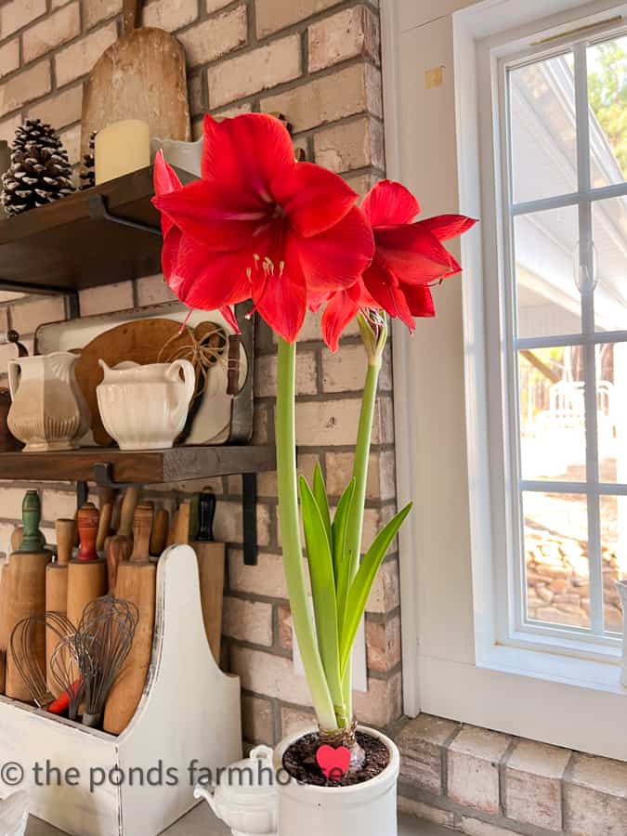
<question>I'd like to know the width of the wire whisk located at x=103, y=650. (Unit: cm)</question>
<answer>Approx. 7 cm</answer>
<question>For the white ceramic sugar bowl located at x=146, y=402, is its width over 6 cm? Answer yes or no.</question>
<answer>Yes</answer>
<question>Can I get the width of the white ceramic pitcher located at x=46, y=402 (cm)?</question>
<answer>Approx. 11 cm</answer>
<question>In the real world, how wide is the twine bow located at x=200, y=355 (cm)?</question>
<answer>Approx. 12 cm</answer>
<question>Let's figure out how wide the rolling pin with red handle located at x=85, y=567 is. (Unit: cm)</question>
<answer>Approx. 5 cm</answer>
